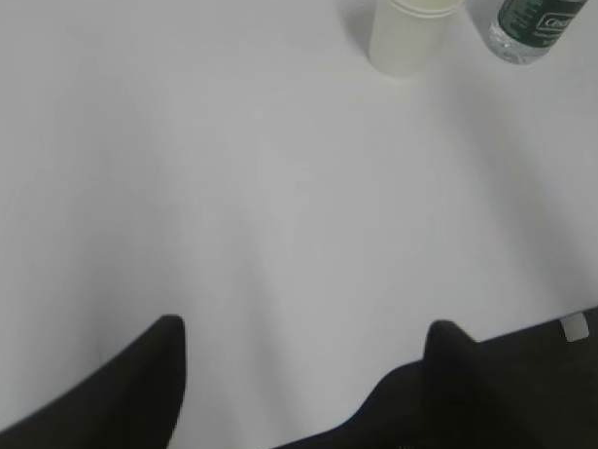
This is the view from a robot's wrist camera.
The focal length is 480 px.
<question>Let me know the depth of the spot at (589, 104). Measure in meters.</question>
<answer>Around 0.440 meters</answer>
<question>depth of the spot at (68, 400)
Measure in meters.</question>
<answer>Around 0.080 meters</answer>
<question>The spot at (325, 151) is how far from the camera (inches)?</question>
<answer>Around 15.4 inches</answer>
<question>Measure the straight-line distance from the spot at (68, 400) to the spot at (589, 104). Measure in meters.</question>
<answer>Around 0.492 meters</answer>
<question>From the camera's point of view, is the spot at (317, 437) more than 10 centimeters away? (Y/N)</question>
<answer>Y</answer>
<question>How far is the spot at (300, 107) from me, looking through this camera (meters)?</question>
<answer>Around 0.409 meters</answer>
